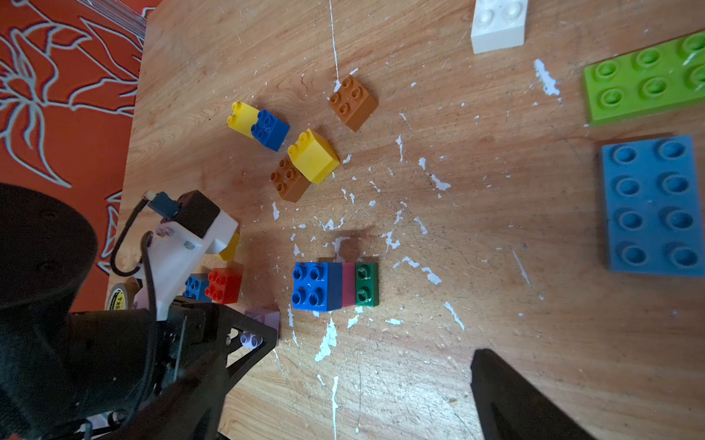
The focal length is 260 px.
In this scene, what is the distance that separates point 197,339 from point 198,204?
9.5cm

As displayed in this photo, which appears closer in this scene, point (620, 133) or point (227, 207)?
point (620, 133)

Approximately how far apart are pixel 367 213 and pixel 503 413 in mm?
164

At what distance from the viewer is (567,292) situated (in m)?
0.154

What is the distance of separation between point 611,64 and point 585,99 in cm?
1.9

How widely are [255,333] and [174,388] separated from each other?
16.8cm

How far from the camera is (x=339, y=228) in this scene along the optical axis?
244 millimetres

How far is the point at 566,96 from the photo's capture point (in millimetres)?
166

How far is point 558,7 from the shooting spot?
0.174 meters

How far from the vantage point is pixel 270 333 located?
246 mm

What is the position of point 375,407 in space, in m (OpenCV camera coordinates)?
(0.018, 0.135, 0.204)

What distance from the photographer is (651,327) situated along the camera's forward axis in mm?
136

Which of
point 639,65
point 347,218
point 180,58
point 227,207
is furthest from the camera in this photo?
point 180,58

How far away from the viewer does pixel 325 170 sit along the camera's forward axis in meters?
0.250

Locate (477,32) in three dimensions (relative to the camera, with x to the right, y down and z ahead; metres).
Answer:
(0.086, -0.122, 0.181)

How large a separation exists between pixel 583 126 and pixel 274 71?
318mm

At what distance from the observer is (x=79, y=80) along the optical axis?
55.9cm

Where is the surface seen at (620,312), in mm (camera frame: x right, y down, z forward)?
(142, 46, 142)

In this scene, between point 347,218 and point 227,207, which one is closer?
point 347,218

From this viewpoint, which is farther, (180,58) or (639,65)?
(180,58)

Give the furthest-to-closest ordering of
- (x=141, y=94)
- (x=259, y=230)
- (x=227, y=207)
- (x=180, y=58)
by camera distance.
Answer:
(x=141, y=94)
(x=180, y=58)
(x=227, y=207)
(x=259, y=230)

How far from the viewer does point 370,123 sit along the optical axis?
0.787 feet

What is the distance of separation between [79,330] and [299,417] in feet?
0.585
